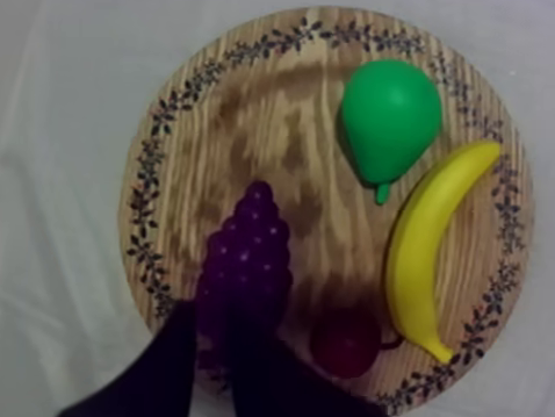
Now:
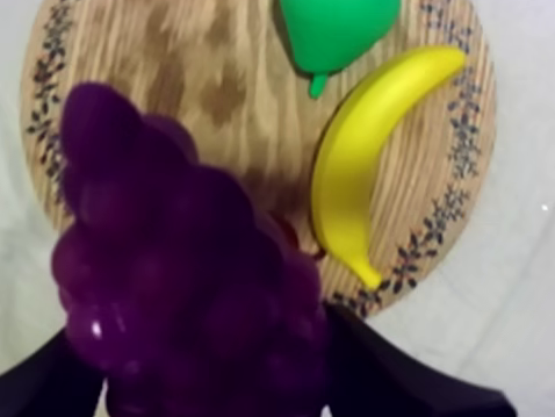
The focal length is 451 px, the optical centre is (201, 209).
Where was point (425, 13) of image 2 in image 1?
[462, 115]
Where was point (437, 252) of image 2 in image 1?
[498, 322]
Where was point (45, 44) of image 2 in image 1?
[140, 175]
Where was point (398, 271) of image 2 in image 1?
[466, 344]
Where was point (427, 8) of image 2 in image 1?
[463, 110]
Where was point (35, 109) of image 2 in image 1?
[134, 233]
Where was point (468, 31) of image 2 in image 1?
[499, 123]
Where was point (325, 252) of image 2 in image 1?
[402, 338]
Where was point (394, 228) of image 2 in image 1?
[458, 307]
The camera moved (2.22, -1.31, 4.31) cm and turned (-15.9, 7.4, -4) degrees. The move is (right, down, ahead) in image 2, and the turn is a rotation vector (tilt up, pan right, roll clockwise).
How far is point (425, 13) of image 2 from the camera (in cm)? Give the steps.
In image 1: (462, 115)
Lens distortion: too large to triangulate
Depth by eye: about 24.0 cm
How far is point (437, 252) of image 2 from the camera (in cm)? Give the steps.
In image 1: (498, 322)
Lens distortion: too large to triangulate
Depth by eye: about 27.0 cm
